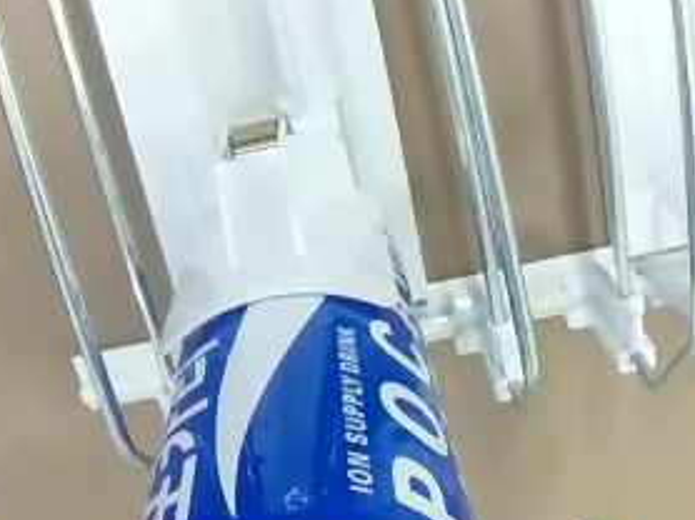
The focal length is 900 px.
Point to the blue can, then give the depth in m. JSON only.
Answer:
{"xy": [293, 476], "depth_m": 0.113}

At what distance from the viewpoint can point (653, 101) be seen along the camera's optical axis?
218 millimetres

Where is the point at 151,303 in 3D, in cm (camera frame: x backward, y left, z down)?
(-23.7, 5.2, 1.1)

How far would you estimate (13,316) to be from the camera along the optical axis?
242mm

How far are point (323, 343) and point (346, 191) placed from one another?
0.056m

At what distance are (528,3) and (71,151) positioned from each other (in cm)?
12.1

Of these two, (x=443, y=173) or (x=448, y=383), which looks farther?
(x=448, y=383)

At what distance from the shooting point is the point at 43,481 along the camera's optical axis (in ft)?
0.865

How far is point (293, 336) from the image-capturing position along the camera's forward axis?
14.6cm

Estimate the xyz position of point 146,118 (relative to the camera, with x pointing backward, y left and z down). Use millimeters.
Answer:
(-216, 49, -35)

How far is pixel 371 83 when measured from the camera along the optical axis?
215 mm

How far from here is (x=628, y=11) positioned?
210 mm

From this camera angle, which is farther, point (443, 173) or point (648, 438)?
point (648, 438)

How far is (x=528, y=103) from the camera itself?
0.733ft

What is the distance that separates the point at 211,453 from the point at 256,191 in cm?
7.1

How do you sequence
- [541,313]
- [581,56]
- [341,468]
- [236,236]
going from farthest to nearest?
[541,313]
[581,56]
[236,236]
[341,468]

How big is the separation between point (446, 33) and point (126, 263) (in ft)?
0.332

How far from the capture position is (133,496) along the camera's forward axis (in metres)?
0.267
